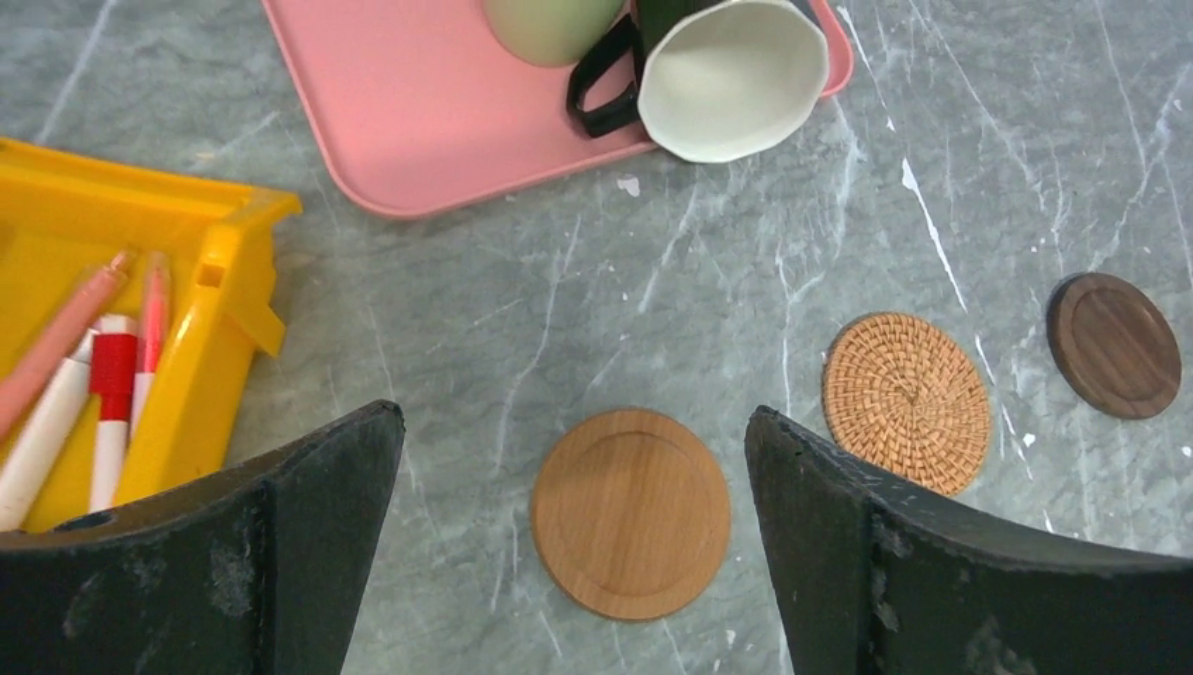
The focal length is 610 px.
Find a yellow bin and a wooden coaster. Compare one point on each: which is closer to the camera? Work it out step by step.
Yellow bin: pixel (85, 207), depth ≈ 22.5 cm
Wooden coaster: pixel (632, 492), depth ≈ 26.9 cm
Comparison: 22.5 < 26.9
Answer: yellow bin
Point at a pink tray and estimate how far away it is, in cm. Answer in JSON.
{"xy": [441, 125], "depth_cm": 30.0}
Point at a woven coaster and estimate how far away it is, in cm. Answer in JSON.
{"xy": [905, 393], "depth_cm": 31.6}
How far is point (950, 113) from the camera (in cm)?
38.7
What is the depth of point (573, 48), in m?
0.308
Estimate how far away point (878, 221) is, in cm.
35.0
